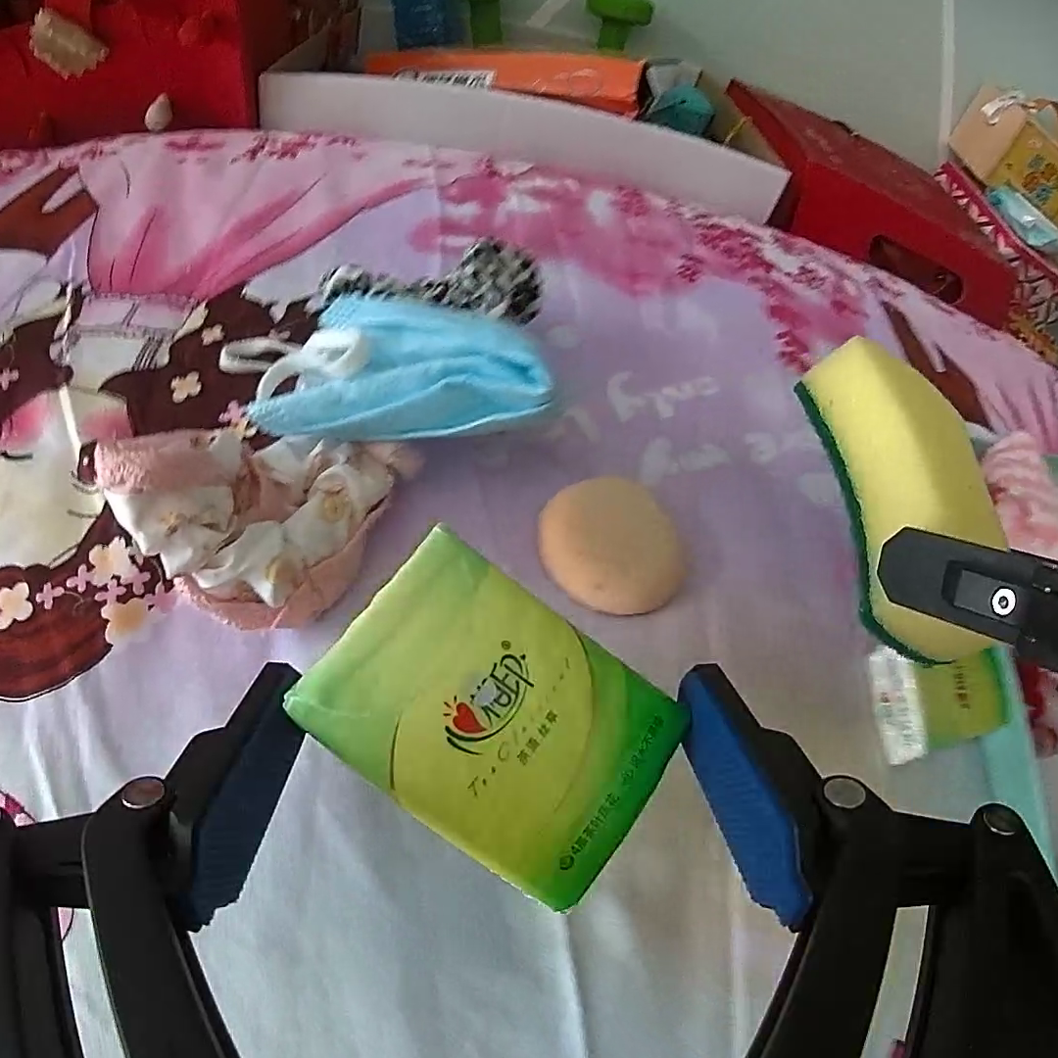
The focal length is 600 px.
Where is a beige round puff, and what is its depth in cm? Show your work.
Location: (613, 543)
Endpoints: (562, 488), (661, 608)
Size in pixels = sqrt((661 - 562)**2 + (608 - 488)**2) = 156 px
Actual size ~ 5.1 cm
Distance from the camera = focal length * actual size / size in pixels = 600 * 5.1 / 156 = 19.6 cm
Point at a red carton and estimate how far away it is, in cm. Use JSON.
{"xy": [883, 205], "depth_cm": 41.5}
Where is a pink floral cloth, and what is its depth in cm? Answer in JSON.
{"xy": [256, 518], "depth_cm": 15.4}
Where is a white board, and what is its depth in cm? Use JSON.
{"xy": [520, 126], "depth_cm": 36.1}
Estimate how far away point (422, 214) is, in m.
0.298
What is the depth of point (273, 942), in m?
0.123
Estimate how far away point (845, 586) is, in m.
0.215
